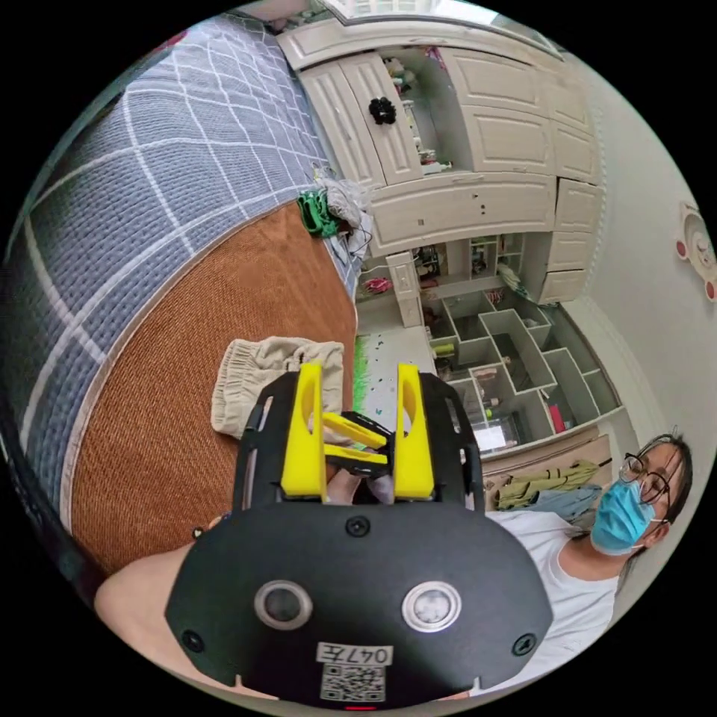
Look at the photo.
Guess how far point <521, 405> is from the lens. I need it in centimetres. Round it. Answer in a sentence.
Point <521, 405> is at a depth of 259cm.
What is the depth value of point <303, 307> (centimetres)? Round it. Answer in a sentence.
Along the camera's viewing axis, point <303, 307> is 88cm out.
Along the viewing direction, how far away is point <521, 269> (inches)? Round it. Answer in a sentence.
Measured from the camera, point <521, 269> is 122in away.
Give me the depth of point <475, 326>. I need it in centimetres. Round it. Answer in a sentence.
Looking through the camera, point <475, 326> is about 352cm away.
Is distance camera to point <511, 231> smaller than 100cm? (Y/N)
N
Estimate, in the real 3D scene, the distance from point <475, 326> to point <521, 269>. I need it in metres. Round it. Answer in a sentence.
The distance separating point <475, 326> and point <521, 269> is roughly 1.57m.
